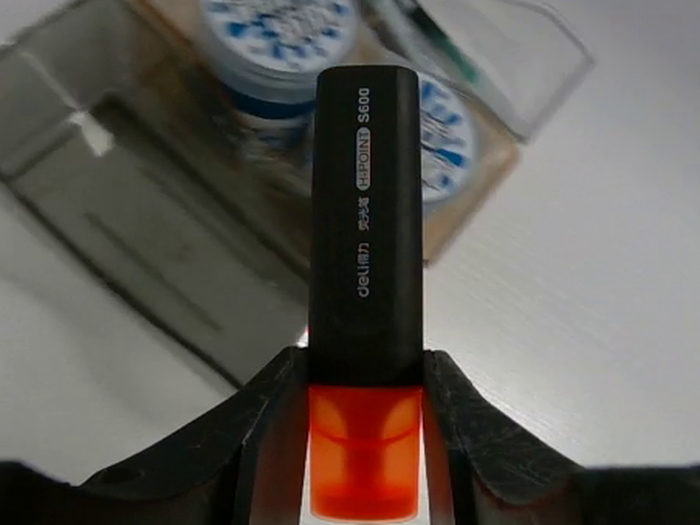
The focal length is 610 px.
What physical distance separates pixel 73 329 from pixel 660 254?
0.33 m

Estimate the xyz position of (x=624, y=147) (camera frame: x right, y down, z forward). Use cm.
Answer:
(17.7, -7.4, 38.2)

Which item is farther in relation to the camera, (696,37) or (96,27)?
(696,37)

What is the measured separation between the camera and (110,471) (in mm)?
74

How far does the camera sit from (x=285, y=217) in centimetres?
27.3

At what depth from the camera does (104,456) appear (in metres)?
0.24

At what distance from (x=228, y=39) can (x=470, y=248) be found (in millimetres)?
163

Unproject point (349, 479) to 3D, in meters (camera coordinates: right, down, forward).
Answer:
(0.000, 0.044, 0.120)

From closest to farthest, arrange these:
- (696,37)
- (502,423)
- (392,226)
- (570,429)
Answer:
(502,423), (392,226), (570,429), (696,37)

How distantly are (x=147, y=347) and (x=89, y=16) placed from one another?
0.13 meters

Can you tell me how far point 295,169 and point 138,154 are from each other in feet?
0.26

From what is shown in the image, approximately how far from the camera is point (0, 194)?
26.0 cm

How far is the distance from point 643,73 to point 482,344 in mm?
237

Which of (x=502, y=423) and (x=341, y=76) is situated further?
(x=341, y=76)

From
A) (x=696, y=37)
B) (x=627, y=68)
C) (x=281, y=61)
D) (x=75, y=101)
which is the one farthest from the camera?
(x=696, y=37)

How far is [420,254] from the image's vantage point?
131 mm

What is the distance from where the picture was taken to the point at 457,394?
107mm

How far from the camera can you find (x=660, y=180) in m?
0.39

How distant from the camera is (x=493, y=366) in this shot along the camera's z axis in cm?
31.0

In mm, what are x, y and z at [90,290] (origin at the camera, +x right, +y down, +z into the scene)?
(-109, 12, 261)

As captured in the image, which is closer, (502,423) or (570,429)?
(502,423)

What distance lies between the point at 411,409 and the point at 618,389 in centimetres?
27.5

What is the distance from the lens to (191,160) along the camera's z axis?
0.29 metres
